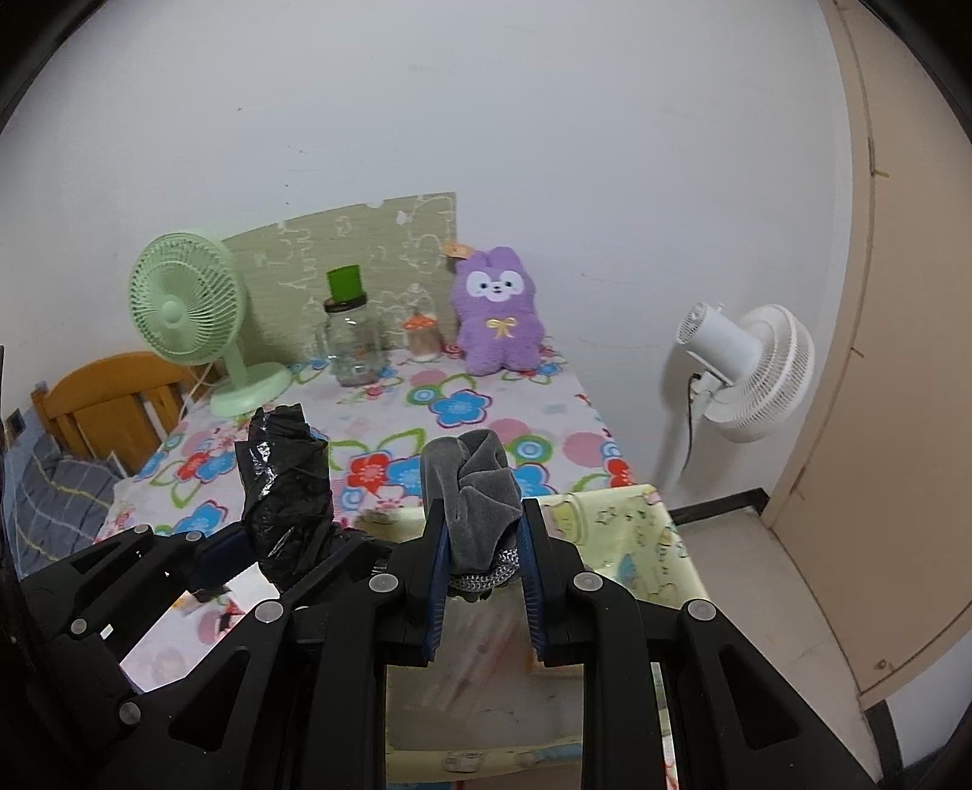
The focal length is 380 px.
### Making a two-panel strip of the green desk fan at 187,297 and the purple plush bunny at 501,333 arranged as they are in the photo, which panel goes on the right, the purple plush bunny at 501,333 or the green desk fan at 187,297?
the purple plush bunny

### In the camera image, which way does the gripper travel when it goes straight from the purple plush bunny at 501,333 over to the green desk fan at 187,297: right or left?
left

